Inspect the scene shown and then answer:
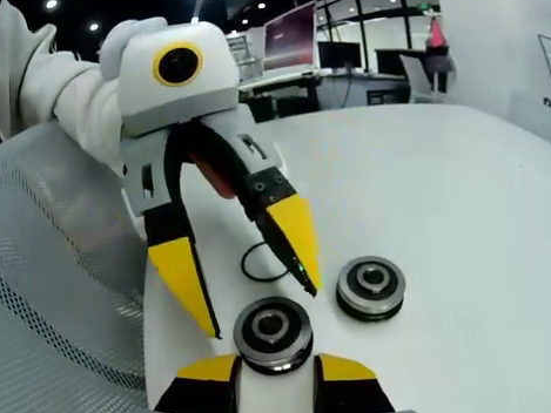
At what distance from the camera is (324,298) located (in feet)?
0.487

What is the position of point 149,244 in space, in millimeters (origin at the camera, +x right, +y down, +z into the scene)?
(-60, 17, 106)

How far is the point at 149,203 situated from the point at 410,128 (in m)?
0.518

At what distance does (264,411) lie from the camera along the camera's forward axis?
91mm

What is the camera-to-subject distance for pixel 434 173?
277 millimetres

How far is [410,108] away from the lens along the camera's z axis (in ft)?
2.150

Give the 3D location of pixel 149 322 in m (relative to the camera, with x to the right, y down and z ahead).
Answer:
(-0.090, 0.080, 0.147)

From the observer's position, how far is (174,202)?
0.120 m

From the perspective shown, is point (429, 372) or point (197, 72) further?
point (197, 72)

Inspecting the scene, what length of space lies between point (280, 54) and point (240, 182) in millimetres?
818

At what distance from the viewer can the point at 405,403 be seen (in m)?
0.081

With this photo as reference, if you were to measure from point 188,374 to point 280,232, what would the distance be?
3.03 inches

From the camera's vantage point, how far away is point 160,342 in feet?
0.433

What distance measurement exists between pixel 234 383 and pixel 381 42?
405.7cm

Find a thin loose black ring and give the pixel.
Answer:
[266,265]

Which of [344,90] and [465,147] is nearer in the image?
[465,147]

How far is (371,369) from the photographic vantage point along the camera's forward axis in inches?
4.03

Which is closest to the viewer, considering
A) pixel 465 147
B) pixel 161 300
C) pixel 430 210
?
pixel 161 300
